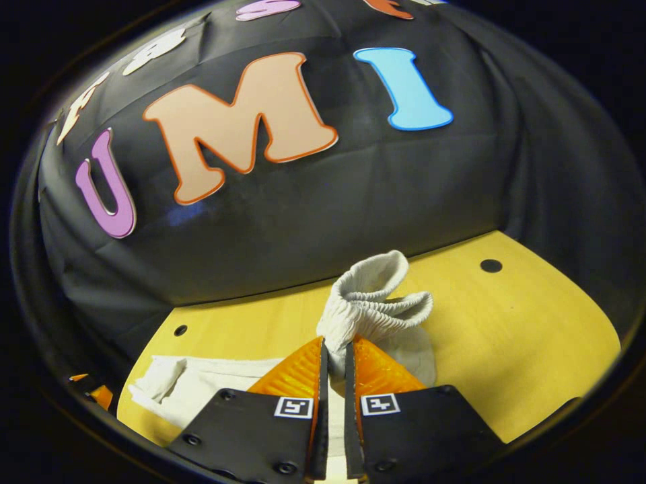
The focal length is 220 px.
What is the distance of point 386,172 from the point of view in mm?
424

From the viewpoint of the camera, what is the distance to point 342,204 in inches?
18.09

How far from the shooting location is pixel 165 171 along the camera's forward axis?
40.6 cm

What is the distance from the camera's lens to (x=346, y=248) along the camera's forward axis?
511mm

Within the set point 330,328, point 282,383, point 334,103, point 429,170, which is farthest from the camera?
point 429,170

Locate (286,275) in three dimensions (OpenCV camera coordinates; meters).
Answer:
(-0.096, 0.098, 0.548)

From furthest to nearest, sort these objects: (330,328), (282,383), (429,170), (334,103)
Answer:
(429,170), (334,103), (330,328), (282,383)

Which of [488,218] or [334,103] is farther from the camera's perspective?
[488,218]

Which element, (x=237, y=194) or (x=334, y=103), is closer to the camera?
(x=334, y=103)

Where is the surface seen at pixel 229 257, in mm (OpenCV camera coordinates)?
(-246, 44, 525)

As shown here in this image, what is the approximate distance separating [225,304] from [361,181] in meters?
0.531

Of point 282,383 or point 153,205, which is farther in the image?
point 153,205

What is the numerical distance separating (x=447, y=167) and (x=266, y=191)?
0.421 meters

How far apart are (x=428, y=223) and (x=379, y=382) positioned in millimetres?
491

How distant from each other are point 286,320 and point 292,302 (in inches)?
2.69

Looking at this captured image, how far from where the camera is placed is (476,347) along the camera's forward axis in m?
0.232

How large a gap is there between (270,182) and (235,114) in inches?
7.80

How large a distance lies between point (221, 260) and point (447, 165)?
2.076 feet

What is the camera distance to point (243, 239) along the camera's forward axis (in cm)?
50.2

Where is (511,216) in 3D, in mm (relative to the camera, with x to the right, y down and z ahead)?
(588, -98, 477)

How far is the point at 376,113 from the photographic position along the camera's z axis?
1.179ft

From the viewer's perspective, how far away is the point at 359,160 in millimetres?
413

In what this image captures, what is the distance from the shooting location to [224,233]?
495 millimetres
